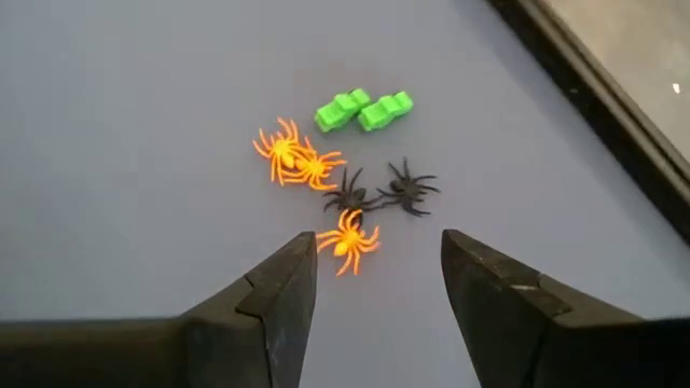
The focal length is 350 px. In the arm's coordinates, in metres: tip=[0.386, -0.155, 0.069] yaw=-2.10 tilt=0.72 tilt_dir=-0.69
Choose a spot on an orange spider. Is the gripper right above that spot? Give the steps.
Orange spider: at (347, 239)
Where the gripper would land: (342, 281)
Error right in the image: about 0.002 m
Error up in the image: about 0.022 m
Image right, in the arm's axes = (cos(yaw), sin(yaw)) = (cos(-2.10), sin(-2.10)) = (-0.505, -0.863)
Image up, in the arm's axes = (-sin(yaw), cos(yaw)) = (0.863, -0.505)
Move = error right * image right + error up * image up = 0.002 * (-0.505, -0.863) + 0.022 * (0.863, -0.505) = (0.018, -0.013) m
Target = tip + move = (0.386, -0.155) + (0.018, -0.013) = (0.404, -0.168) m
Distance to move = sqrt(0.018^2 + (-0.013)^2) = 0.022 m
Lined up (within 0.02 m)? 0.022 >= 0.02, so no
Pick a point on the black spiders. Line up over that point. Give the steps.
Black spiders: at (409, 191)
Where the gripper would land: (342, 281)
Error right in the image: about 0.037 m
Error up in the image: about 0.051 m
Image right, in the arm's axes = (cos(yaw), sin(yaw)) = (cos(-2.10), sin(-2.10)) = (-0.505, -0.863)
Image up, in the arm's axes = (-sin(yaw), cos(yaw)) = (0.863, -0.505)
Move = error right * image right + error up * image up = 0.037 * (-0.505, -0.863) + 0.051 * (0.863, -0.505) = (0.025, -0.058) m
Target = tip + move = (0.386, -0.155) + (0.025, -0.058) = (0.411, -0.213) m
Distance to move = sqrt(0.025^2 + (-0.058)^2) = 0.063 m
Lined up before the move (within 0.02 m)? 0.063 >= 0.02, so no
